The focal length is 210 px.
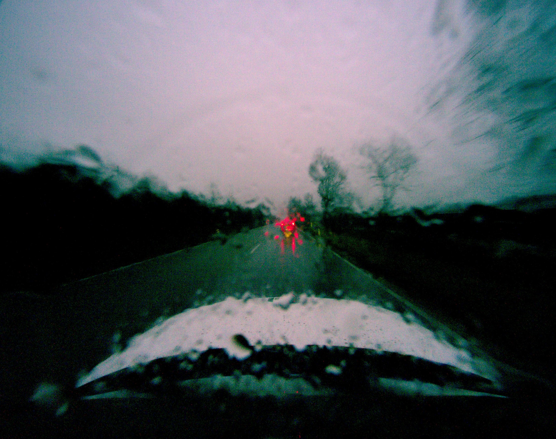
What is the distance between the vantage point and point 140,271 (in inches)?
256

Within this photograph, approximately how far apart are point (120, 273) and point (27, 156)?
29.0 feet

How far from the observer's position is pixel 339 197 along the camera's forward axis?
2781 cm

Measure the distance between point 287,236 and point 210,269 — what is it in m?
15.0

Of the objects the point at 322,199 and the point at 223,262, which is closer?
the point at 223,262

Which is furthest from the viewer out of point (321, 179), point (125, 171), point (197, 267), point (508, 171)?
point (321, 179)

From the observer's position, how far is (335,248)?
36.5 feet

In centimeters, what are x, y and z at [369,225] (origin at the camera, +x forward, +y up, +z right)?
(1727, -56, 728)

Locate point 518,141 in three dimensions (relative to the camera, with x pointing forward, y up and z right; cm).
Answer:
(485, 176, 552)

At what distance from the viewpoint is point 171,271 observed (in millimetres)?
6337

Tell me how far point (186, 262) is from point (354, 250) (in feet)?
24.4

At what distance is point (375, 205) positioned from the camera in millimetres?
15301

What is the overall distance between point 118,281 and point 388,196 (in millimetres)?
15755

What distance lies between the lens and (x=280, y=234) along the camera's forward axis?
69.7ft

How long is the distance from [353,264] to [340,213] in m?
20.9

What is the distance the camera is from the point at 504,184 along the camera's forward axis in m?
6.21

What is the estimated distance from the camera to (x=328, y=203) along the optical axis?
89.9 feet

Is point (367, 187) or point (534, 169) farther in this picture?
point (367, 187)

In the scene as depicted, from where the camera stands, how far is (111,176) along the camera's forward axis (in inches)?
540

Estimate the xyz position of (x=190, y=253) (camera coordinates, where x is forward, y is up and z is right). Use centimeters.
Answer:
(989, -167, -434)

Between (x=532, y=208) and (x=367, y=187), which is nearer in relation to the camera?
(x=532, y=208)

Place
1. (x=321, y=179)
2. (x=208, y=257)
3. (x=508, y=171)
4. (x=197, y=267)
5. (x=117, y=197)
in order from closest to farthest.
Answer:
(x=508, y=171)
(x=197, y=267)
(x=208, y=257)
(x=117, y=197)
(x=321, y=179)

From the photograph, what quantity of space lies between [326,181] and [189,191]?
1649cm
